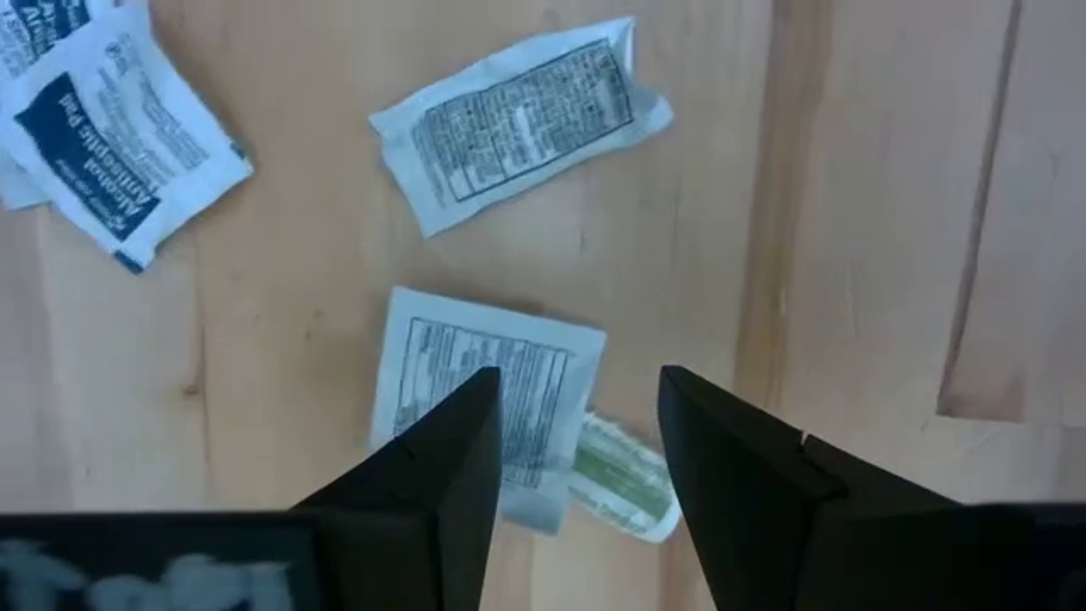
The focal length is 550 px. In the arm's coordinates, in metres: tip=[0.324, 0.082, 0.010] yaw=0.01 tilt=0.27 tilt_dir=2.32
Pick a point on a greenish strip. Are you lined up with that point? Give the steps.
Greenish strip: at (620, 472)
Going straight down, the gripper lands at: (599, 377)
Error right in the picture ≈ 0.005 m
Error up in the picture ≈ -0.024 m
Picture right, in the arm's axes = (cos(yaw), sin(yaw)) = (cos(0.01), sin(0.01)) = (1.000, 0.010)
Picture up, in the arm's axes = (-sin(yaw), cos(yaw)) = (-0.010, 1.000)
Move = error right × picture right + error up × picture up = 0.005 × (1.000, 0.010) + (-0.024) × (-0.010, 1.000) = (0.005, -0.024) m
Target = tip + move = (0.324, 0.082) + (0.005, -0.024) = (0.329, 0.058) m
Length of the move = √(0.005² + (-0.024)²) = 0.025 m
Lined up (within 0.02 m)? 0.025 ≥ 0.02, so no
